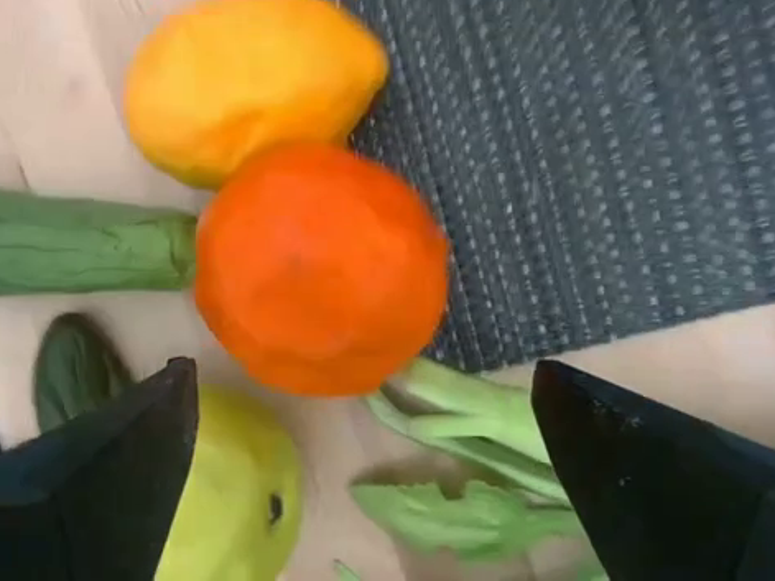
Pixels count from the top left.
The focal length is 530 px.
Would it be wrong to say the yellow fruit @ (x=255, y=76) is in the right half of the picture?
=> yes
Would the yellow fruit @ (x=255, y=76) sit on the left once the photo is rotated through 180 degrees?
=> no
